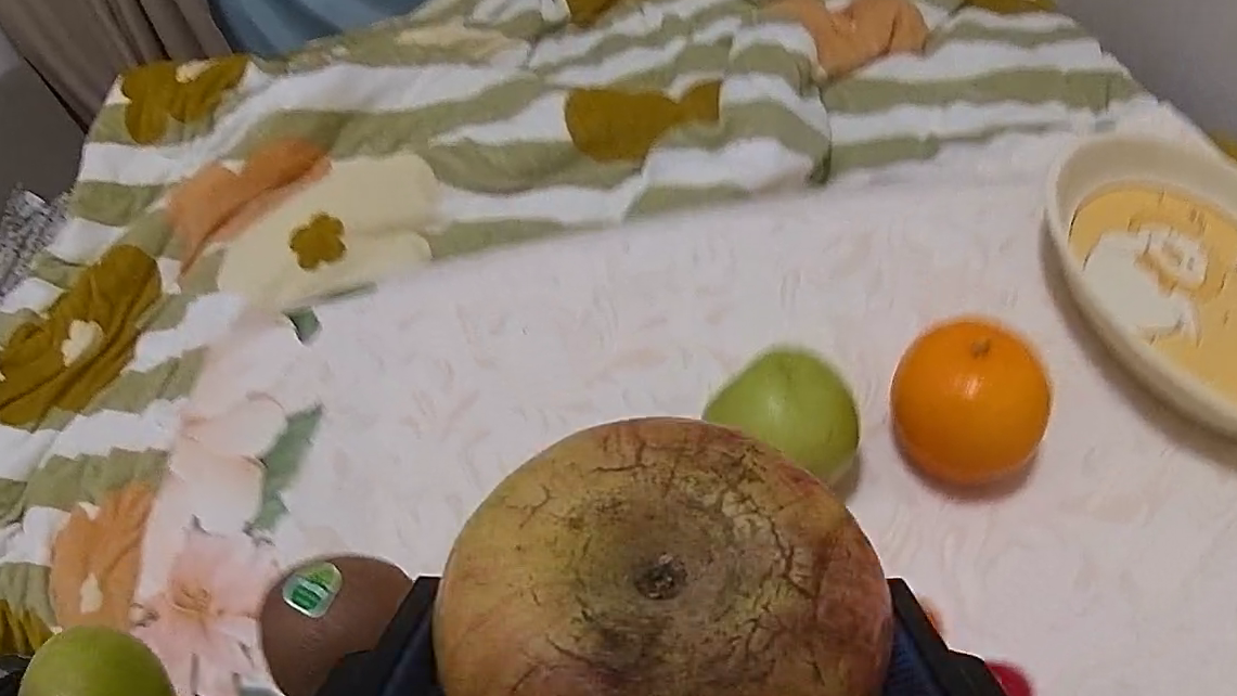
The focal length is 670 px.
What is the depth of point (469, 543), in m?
0.10
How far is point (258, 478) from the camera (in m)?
0.28
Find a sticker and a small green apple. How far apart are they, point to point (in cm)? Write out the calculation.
Sticker: at (313, 589), depth ≈ 19.7 cm
Small green apple: at (784, 406), depth ≈ 20.3 cm
Gap across the image ≈ 16.6 cm
Depth gap = 20.3 − 19.7 = 0.6 cm
Straight-line distance = √(gap across the image² + depth gap²) = √(16.6² + 0.6²) = 16.6 cm
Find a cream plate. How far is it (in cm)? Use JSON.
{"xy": [1196, 384], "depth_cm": 18.9}
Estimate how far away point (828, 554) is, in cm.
9.1
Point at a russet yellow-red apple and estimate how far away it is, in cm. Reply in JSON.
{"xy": [659, 644], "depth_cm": 8.1}
